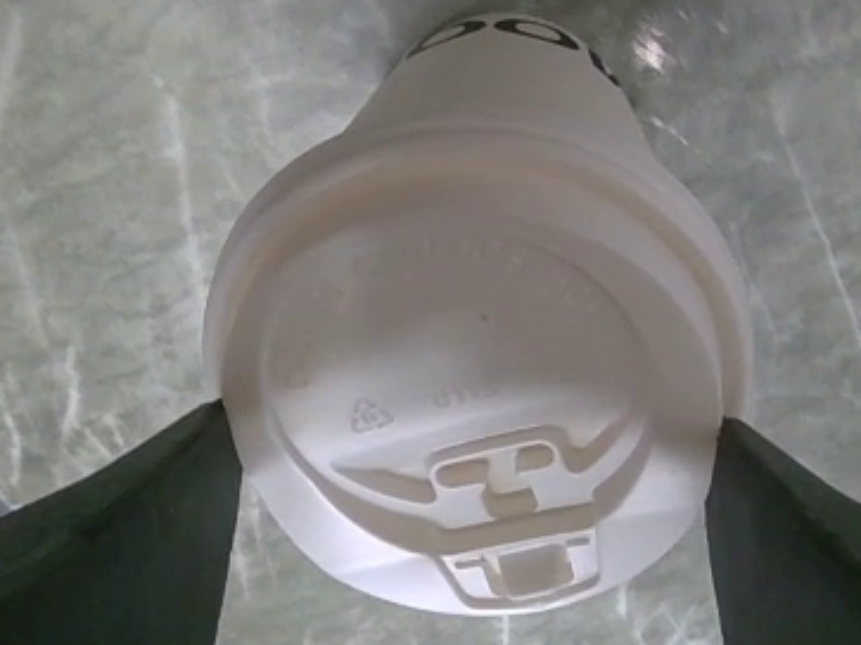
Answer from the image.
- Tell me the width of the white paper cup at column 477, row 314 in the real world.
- It's about 0.078m across.
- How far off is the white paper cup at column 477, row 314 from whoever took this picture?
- The white paper cup at column 477, row 314 sits about 0.125m away.
